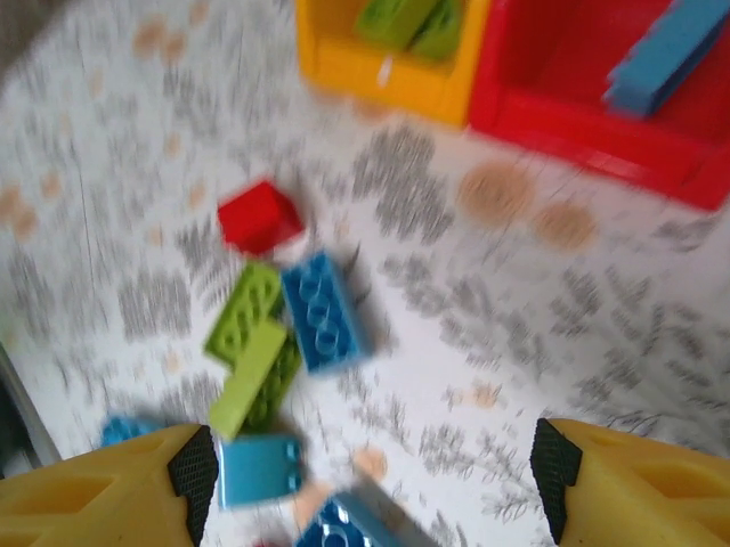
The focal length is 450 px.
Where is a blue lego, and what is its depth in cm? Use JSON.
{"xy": [333, 341], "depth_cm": 23.9}
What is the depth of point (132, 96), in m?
0.389
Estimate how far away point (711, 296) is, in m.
0.203
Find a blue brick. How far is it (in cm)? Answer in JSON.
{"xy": [686, 33], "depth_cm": 20.8}
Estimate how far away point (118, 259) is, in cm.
33.6
